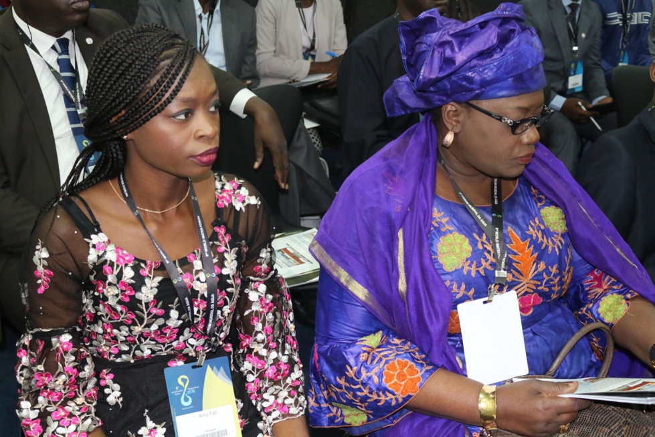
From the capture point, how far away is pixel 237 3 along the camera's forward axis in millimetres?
4539

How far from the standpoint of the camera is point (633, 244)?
7.13 ft

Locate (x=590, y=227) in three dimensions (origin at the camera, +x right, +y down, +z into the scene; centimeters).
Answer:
(72, 2, 179)

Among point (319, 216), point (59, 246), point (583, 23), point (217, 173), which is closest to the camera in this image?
point (59, 246)

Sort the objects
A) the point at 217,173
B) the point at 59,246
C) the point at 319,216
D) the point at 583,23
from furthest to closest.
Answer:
the point at 583,23 → the point at 319,216 → the point at 217,173 → the point at 59,246

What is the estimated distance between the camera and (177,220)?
1619mm

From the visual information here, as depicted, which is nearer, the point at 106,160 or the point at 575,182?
the point at 106,160

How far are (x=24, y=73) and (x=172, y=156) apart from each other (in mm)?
1386

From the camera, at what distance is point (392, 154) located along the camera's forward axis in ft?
5.78

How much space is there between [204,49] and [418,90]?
300 centimetres

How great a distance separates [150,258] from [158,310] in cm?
12

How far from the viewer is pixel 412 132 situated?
5.98 feet

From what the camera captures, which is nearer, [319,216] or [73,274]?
[73,274]

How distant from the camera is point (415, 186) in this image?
5.53ft

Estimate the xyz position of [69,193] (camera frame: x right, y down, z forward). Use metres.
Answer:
(-0.61, -0.06, 1.55)

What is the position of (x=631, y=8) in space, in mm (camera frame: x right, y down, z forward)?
(2355, -1625, 5090)

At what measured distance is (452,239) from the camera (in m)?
1.70

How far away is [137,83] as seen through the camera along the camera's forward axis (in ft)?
4.67

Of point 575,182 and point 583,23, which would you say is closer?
point 575,182

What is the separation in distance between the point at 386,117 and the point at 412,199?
1741 mm

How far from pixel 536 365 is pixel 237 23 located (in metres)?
3.44

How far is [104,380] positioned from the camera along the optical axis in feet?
5.20

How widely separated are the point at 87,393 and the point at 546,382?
3.52 feet
